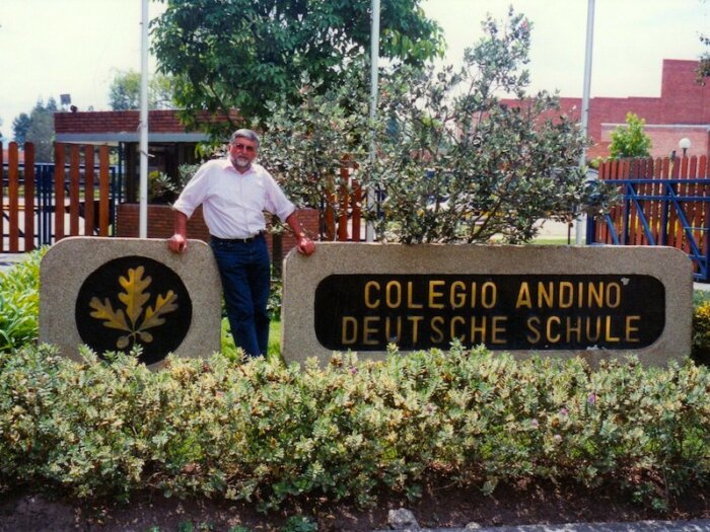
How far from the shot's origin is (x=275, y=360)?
4.83m

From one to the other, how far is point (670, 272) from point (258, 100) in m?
8.46

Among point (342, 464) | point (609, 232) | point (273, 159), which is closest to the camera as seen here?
point (342, 464)

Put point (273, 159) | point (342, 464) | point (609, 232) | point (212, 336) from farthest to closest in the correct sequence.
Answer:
point (609, 232) → point (273, 159) → point (212, 336) → point (342, 464)

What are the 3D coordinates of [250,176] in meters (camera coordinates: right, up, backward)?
(-0.69, 0.59, -6.33)

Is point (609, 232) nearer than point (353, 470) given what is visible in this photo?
No

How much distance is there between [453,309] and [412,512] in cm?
230

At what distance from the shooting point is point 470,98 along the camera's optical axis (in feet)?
23.1

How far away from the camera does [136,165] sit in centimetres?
1795

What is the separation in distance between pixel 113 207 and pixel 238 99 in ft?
11.4

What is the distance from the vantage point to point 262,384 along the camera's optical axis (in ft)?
15.2

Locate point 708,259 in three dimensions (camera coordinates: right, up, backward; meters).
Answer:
(5.51, 0.09, -15.05)

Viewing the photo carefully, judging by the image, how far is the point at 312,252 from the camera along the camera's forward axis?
6141mm

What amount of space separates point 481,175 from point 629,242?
444 inches

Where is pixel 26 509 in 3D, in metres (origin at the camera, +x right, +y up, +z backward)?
(-1.40, -1.04, -4.12)

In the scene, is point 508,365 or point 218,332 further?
point 218,332

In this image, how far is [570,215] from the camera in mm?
7160

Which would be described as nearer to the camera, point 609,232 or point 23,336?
point 23,336

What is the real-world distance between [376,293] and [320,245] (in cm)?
49

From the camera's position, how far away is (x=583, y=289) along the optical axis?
6.62 metres

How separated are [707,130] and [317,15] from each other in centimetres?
4075

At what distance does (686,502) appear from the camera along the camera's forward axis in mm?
4578

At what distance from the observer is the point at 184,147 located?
1888 cm
